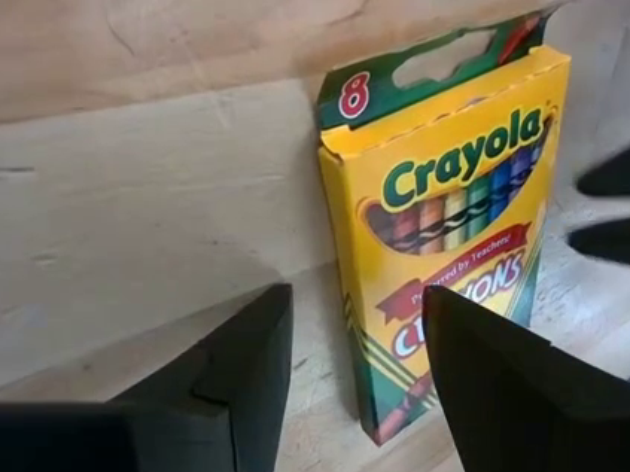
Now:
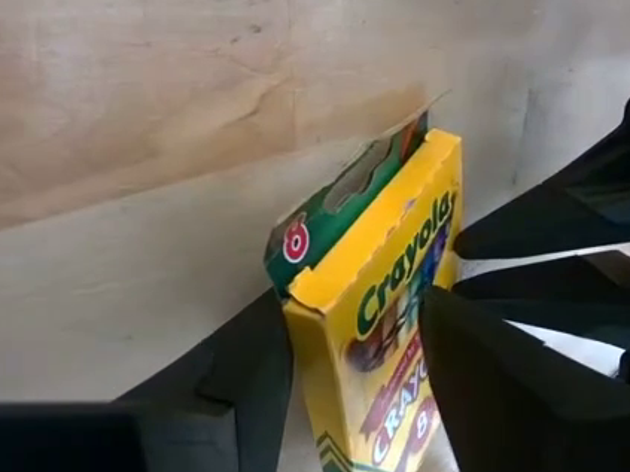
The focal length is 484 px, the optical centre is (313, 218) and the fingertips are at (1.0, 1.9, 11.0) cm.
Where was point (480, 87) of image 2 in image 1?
[579, 16]
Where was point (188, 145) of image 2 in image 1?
[290, 41]
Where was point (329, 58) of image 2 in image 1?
out of view
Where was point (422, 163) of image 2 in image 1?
[514, 70]
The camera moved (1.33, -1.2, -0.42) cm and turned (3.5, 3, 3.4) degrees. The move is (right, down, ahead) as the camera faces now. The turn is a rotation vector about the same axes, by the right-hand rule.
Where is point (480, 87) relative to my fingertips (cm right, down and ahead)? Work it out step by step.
Same point in image 1: (579, 16)
Lens distortion: small
Without the rotation = (579, 16) rotated by (-3.5, -3, -3.4) degrees = (530, 41)
Parallax in x = 530 - 480 = 50 px
Pixels from centre = 530 - 313 = 217 px
Depth = (focal length * move right - pixels from centre * move ahead) / parallax = (484 * 1.33 - 217 * (-0.42)) / 50 = (643.72 - (-91.14)) / 50 = 734.86 / 50 = 14.7 cm
Right of the camera = (x - centre x) * depth / focal length = (480 - 313) * 14.7 / 484 = 5.1 cm
Down from the camera = (y - centre y) * depth / focal length = (87 - 218) * 14.7 / 484 = -4.0 cm
Offset = (right, down, depth) - fingertips = (5.1, -4.0, 14.7) - (1.0, 1.9, 11.0) = (4.1, -5.9, 3.7) cm
Between the fingers? no
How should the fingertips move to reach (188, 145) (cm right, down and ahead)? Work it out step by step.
Same point in image 1: (290, 41)
Lens distortion: small
Without the rotation = (290, 41) rotated by (-3.5, -3, -3.4) degrees = (256, 76)
Parallax in y = 76 - 145 = -69 px
Pixels from centre = 76 - 218 = -142 px
Depth = (focal length * move down - pixels from centre * move ahead) / parallax = (484 * (-1.2) - (-142) * (-0.42)) / (-69) = (-580.8 - 59.64) / (-69) = -640.44 / (-69) = 9.3 cm
Right of the camera = (x - centre x) * depth / focal length = (188 - 313) * 9.3 / 484 = -2.4 cm
Down from the camera = (y - centre y) * depth / focal length = (145 - 218) * 9.3 / 484 = -1.4 cm
Offset = (right, down, depth) - fingertips = (-2.4, -1.4, 9.3) - (1.0, 1.9, 11.0) = (-3.4, -3.3, -1.7) cm
Between the fingers? no
